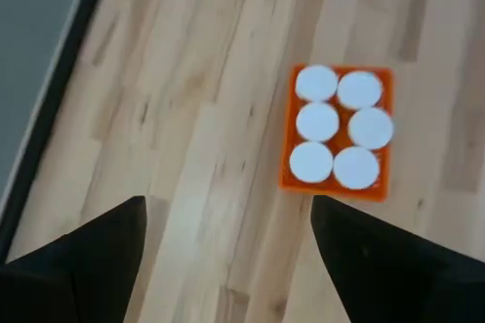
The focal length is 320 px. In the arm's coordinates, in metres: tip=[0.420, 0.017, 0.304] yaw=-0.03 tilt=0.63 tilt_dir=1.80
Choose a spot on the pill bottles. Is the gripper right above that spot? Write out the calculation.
Pill bottles: pixel (336, 128)
Going straight down, the gripper lands at: (257, 231)
Error right in the picture ≈ 0.091 m
Error up in the picture ≈ 0.107 m
Picture right, in the arm's axes = (cos(yaw), sin(yaw)) = (cos(-0.03), sin(-0.03)) = (1.000, -0.030)
Picture up, in the arm's axes = (-sin(yaw), cos(yaw)) = (0.030, 1.000)
Move = error right · picture right + error up · picture up = 0.091 · (1.000, -0.030) + 0.107 · (0.030, 1.000) = (0.094, 0.104) m
Goal = tip + move = (0.420, 0.017) + (0.094, 0.104) = (0.514, 0.121) m
Length of the move = √(0.094² + 0.104²) = 0.140 m
Lined up (within 0.02 m)? 0.140 ≥ 0.02, so no
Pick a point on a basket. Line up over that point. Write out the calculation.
Basket: pixel (287, 177)
Going straight down, the gripper lands at: (257, 231)
Error right in the picture ≈ 0.037 m
Error up in the picture ≈ 0.058 m
Picture right, in the arm's axes = (cos(yaw), sin(yaw)) = (cos(-0.03), sin(-0.03)) = (1.000, -0.030)
Picture up, in the arm's axes = (-sin(yaw), cos(yaw)) = (0.030, 1.000)
Move = error right · picture right + error up · picture up = 0.037 · (1.000, -0.030) + 0.058 · (0.030, 1.000) = (0.039, 0.057) m
Goal = tip + move = (0.420, 0.017) + (0.039, 0.057) = (0.459, 0.074) m
Length of the move = √(0.039² + 0.057²) = 0.069 m
Lined up already (within 0.02 m)? 0.069 ≥ 0.02, so no
